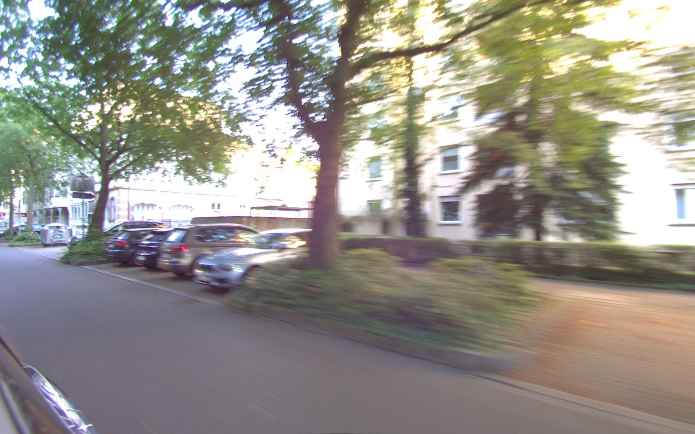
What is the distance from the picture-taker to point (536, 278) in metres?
6.46

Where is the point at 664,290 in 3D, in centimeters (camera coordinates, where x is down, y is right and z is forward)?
(155, 684, 767)

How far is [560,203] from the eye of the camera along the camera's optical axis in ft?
36.1

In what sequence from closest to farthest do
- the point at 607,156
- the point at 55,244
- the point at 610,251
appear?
the point at 610,251
the point at 607,156
the point at 55,244

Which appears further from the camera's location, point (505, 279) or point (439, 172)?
point (439, 172)

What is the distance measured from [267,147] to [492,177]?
7.81 meters

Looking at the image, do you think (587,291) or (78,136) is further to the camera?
(78,136)

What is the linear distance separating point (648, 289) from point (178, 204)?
34.5 m

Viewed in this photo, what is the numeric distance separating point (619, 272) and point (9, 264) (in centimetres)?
2089

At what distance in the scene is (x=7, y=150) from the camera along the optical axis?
2701 centimetres

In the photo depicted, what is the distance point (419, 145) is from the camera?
554 inches

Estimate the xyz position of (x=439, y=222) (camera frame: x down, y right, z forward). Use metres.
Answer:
(0.40, 5.53, 20.42)

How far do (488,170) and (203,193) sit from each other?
30.3 metres

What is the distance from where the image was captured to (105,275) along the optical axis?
11.7 m

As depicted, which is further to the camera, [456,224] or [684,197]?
[456,224]

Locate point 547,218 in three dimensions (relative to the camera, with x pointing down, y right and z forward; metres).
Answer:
(0.09, 6.35, 11.15)

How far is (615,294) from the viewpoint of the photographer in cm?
748

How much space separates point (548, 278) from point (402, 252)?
4.61m

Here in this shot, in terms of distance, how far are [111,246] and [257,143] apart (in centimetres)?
675

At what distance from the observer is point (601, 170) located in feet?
36.0

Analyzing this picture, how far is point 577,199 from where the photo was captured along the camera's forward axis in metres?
11.8

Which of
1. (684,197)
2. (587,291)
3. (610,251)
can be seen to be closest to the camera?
(587,291)

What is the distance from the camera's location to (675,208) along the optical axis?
1406 cm
